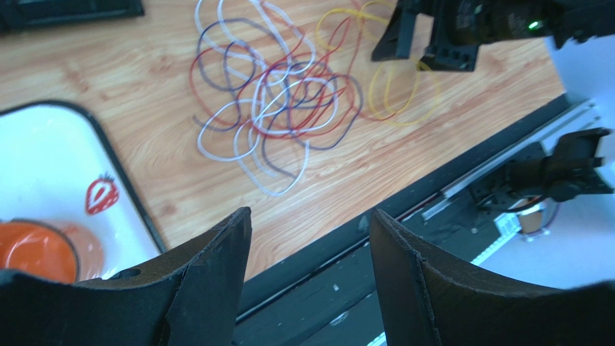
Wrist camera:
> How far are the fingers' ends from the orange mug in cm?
~29.5 cm
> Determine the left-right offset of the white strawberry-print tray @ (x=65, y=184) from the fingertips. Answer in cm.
Left by 25.2 cm
